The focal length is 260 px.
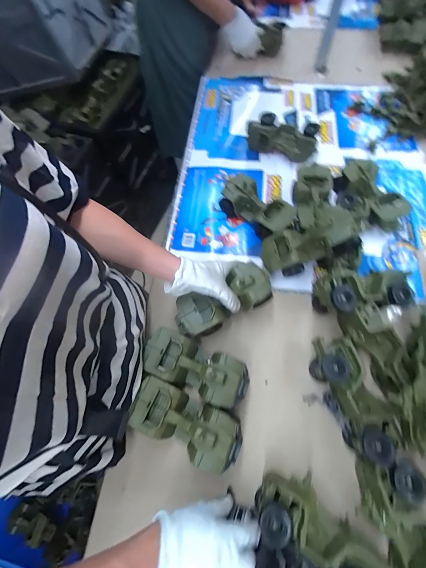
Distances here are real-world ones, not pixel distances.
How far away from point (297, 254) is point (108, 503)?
521mm

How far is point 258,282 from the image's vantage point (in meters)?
0.474

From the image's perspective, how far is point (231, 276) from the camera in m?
0.499

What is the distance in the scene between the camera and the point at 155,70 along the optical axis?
34.00 inches

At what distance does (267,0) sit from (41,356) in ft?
4.590

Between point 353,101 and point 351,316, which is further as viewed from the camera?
point 353,101

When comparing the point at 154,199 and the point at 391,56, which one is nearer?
the point at 391,56

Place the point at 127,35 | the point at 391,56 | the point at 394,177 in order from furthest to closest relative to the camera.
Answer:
1. the point at 127,35
2. the point at 391,56
3. the point at 394,177

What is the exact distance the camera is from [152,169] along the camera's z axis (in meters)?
1.178

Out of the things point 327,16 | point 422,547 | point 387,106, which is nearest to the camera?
point 422,547

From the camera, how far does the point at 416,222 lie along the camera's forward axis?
600 millimetres

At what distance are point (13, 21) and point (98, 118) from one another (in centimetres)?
28.9

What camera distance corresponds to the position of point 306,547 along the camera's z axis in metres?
0.377

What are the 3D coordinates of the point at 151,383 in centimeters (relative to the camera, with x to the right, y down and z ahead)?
(-10.1, 16.2, 45.3)

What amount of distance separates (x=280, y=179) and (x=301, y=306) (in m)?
0.337

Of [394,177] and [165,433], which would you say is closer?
[165,433]

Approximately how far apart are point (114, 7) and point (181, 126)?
36.99 inches

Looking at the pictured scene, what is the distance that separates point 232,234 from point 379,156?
18.38 inches

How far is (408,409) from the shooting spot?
374 millimetres

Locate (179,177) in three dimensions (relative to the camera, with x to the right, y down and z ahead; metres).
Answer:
(-0.089, -0.288, 0.683)

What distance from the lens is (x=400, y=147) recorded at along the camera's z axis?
2.219 ft

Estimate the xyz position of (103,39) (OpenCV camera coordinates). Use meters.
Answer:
(-0.378, -0.850, 0.843)

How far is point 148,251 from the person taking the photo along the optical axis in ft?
1.356
